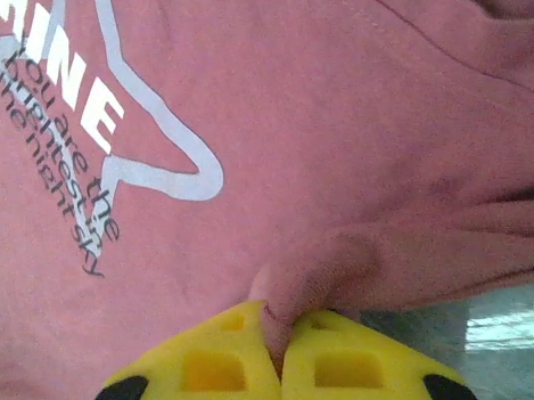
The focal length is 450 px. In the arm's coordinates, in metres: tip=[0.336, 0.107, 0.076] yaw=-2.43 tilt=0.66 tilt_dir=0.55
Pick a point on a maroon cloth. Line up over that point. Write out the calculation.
Maroon cloth: at (360, 97)
Spot straight below the gripper: (397, 221)
Gap right in the image ≈ -0.016 m
Gap up in the image ≈ 0.036 m
Image right, in the arm's axes = (cos(yaw), sin(yaw)) = (cos(-2.43), sin(-2.43)) = (-0.757, -0.653)
Image up, in the arm's axes = (-sin(yaw), cos(yaw)) = (0.653, -0.757)
Move = gap right × image right + gap up × image up = -0.016 × (-0.757, -0.653) + 0.036 × (0.653, -0.757) = (0.036, -0.017) m
New position = tip + move = (0.336, 0.107) + (0.036, -0.017) = (0.372, 0.090) m
Distance to move = √(0.036² + (-0.017)²) = 0.040 m
Lined up before the move (within 0.02 m)? 0.040 ≥ 0.02, so no
